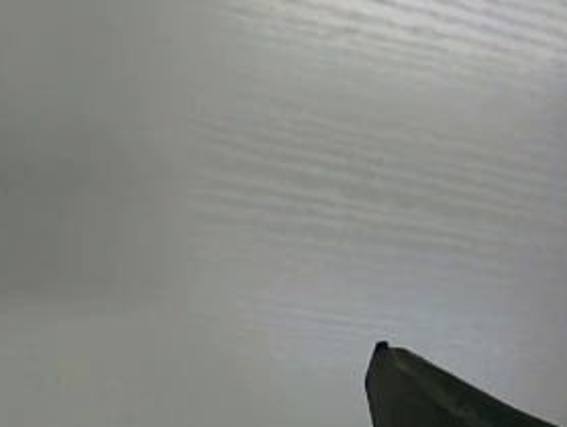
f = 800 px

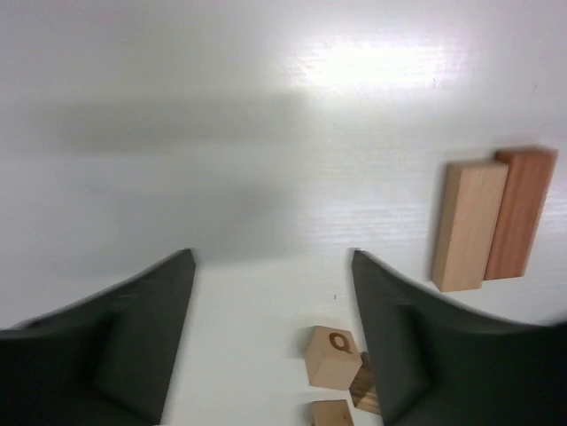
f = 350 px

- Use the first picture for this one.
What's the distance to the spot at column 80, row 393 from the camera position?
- 27.8 centimeters
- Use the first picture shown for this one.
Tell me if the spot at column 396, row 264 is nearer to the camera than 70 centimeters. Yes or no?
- Yes
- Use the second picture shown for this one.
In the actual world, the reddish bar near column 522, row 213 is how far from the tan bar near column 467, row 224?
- 3.6 centimeters
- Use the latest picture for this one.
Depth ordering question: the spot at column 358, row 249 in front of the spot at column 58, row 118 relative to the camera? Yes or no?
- No
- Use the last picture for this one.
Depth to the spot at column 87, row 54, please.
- 17.2 centimeters
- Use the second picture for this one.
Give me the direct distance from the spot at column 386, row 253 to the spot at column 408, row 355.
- 16.2 centimeters
